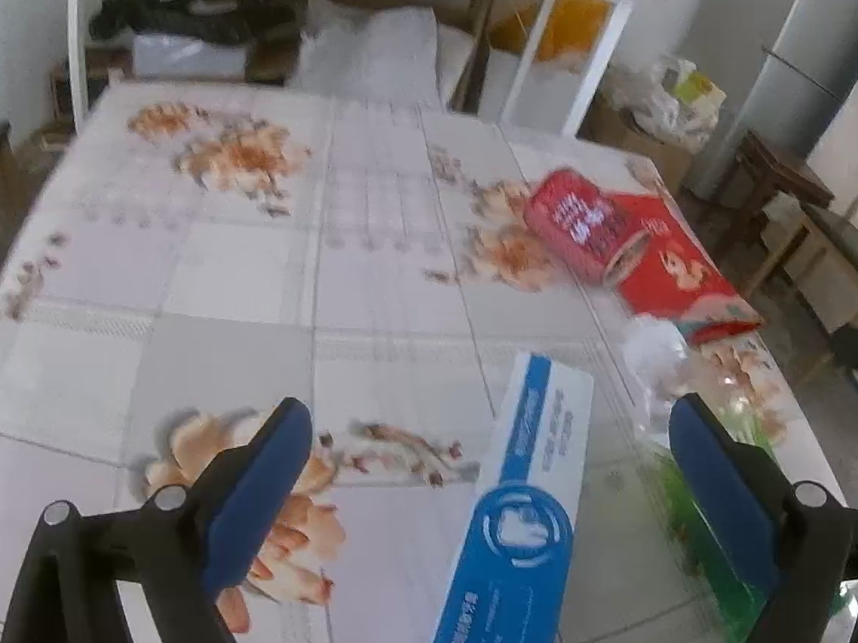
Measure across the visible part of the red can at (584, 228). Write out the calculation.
Real span ≈ 6.0 cm
Endpoints: (562, 259), (608, 197)
Span in pixels = √((608 - 562)² + (259 - 197)²) = 77 px
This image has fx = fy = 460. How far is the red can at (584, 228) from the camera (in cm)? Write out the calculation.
Distance from the camera = focal length · real span / span in pixels = 460 · 6.0 / 77 = 35.8 cm
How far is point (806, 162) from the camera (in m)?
1.599
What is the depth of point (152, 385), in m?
0.188
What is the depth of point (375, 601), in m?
0.155
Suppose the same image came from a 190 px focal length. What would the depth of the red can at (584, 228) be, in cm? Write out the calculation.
Distance from the camera = focal length · real span / span in pixels = 190 · 6.0 / 77 = 14.8 cm
